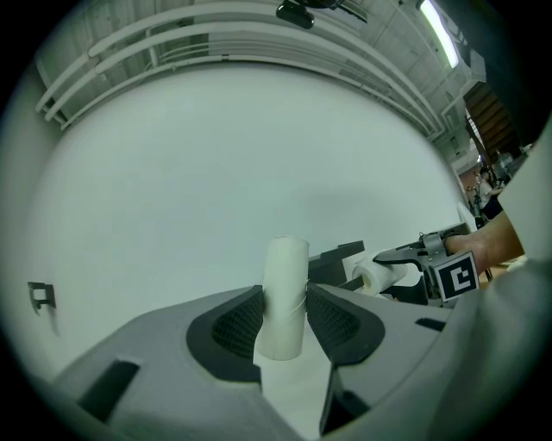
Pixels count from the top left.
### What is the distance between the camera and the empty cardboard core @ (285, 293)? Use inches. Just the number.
4.1

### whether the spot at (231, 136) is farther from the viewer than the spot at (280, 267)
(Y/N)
Y

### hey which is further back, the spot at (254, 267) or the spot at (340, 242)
spot at (340, 242)

